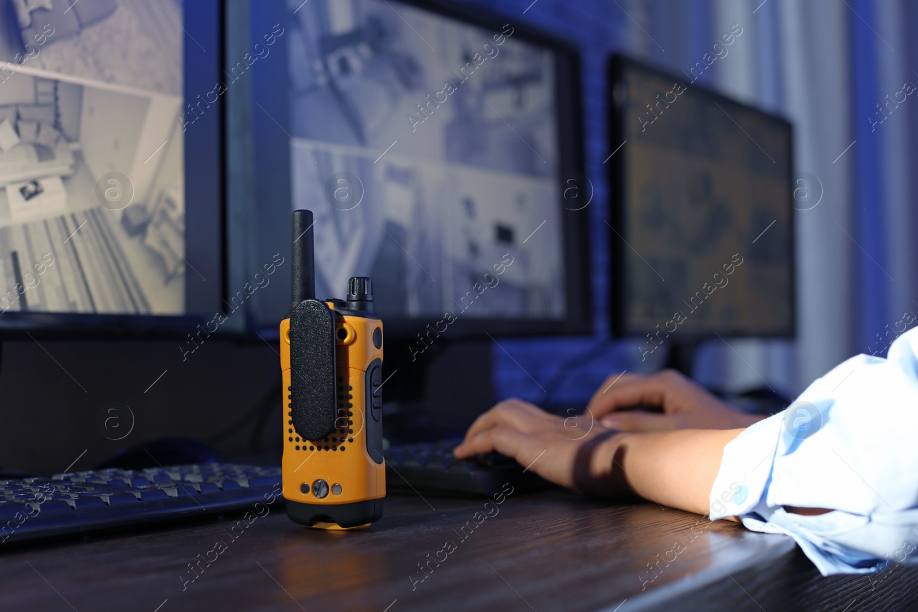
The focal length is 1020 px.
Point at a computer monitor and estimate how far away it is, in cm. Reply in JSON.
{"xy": [695, 212], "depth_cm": 124.1}
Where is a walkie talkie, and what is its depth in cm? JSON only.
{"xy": [330, 397], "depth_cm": 53.8}
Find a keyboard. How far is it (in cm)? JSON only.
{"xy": [452, 471], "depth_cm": 64.0}
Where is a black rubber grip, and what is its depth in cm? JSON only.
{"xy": [312, 370], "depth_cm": 54.1}
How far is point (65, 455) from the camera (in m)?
0.802
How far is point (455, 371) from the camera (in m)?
1.141
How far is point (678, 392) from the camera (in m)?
0.806
